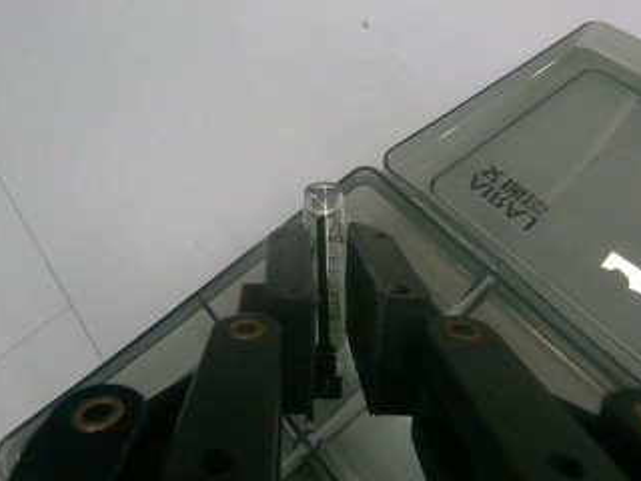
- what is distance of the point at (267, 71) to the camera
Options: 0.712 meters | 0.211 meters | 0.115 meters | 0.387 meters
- 0.211 meters
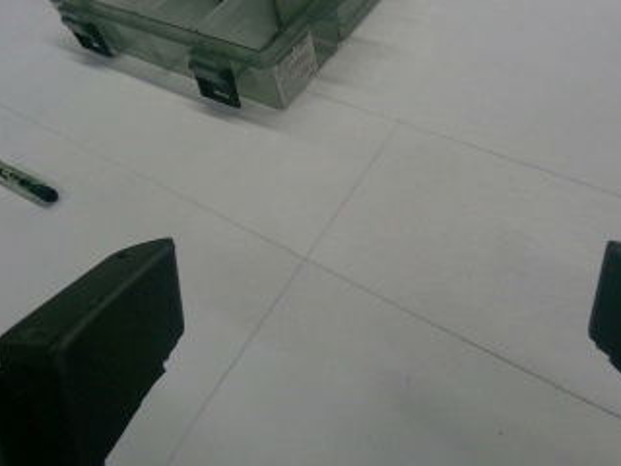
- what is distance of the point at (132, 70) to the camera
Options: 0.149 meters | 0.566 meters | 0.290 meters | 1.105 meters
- 0.290 meters
